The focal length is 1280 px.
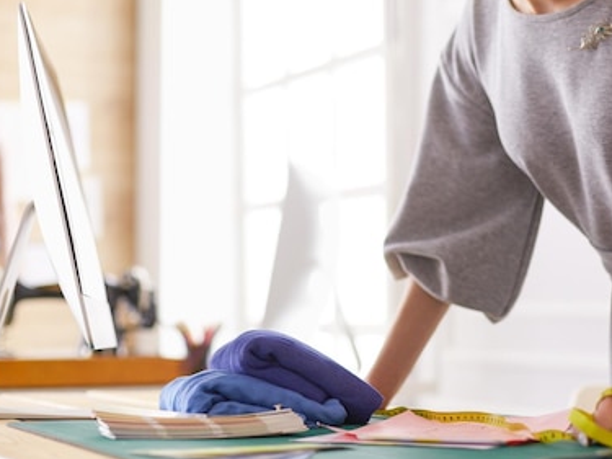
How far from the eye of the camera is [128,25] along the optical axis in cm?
533

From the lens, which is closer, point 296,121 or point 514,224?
point 514,224

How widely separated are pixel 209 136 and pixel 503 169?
132 inches

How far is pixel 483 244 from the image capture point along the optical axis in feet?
5.34

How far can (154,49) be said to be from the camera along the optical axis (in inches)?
202

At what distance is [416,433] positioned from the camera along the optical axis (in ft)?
3.42

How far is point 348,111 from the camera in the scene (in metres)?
3.74

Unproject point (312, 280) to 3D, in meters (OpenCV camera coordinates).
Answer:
(0.01, 0.10, 2.42)

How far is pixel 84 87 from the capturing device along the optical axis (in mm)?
5242

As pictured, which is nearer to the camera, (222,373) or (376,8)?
(222,373)

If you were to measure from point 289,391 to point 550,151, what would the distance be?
500mm

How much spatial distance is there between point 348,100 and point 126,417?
2.67 metres

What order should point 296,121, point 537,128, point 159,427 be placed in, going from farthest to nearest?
point 296,121
point 537,128
point 159,427

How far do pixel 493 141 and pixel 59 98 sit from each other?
59 centimetres

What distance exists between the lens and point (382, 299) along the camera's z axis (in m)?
3.51

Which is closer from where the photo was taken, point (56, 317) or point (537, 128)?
point (537, 128)

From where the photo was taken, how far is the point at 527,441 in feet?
3.19

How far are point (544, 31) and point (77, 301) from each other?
23.7 inches

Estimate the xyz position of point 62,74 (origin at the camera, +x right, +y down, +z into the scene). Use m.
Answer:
(-0.97, -0.62, 5.18)

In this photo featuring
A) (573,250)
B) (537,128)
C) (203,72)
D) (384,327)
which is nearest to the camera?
(537,128)

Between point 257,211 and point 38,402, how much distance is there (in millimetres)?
2932

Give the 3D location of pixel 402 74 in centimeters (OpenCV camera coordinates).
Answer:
(25, -40, 332)

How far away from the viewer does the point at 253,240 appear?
4595 mm
